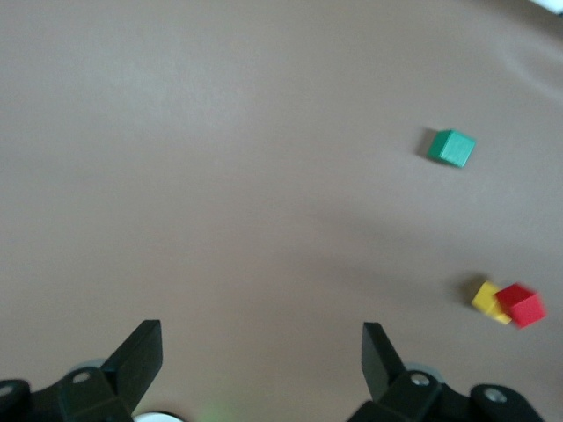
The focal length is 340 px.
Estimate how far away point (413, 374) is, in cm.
10.8
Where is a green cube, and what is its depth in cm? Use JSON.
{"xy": [452, 147], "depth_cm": 57.4}
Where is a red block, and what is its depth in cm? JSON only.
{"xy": [521, 302], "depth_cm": 57.4}
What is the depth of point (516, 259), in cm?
65.5
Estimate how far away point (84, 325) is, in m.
0.656
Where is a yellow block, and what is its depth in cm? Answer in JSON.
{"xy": [486, 302], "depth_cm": 64.4}
